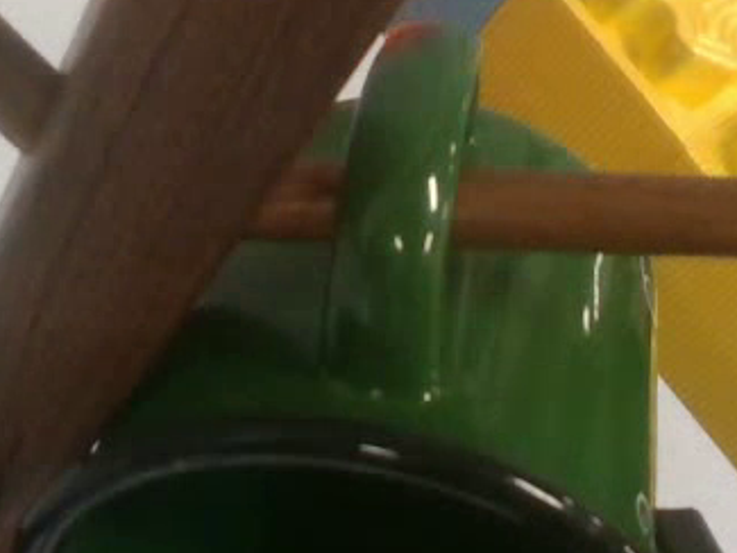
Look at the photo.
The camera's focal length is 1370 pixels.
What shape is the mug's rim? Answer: Round
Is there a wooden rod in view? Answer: Yes, there is.
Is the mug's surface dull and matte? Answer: No, the mug's surface is glossy, with bright reflections.
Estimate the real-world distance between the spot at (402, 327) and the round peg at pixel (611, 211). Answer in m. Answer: Best guess: 0.026 m.
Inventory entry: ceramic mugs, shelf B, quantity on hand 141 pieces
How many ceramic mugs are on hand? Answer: 141 pieces
